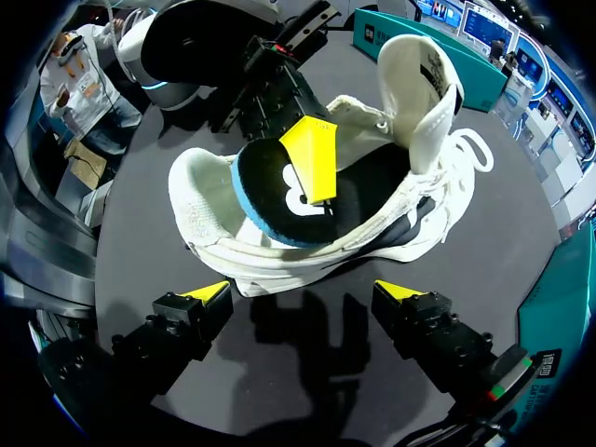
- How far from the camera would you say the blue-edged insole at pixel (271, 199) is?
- roughly 8 centimeters
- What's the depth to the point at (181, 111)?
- roughly 30 centimeters
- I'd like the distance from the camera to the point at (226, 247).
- roughly 9 centimeters
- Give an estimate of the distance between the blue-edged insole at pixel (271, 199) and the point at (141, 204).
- roughly 26 centimeters
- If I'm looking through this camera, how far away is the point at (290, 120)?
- roughly 9 centimeters
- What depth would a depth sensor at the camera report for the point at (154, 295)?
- roughly 16 centimeters
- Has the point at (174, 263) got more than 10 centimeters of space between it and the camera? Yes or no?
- yes
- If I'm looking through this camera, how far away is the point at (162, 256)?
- roughly 18 centimeters
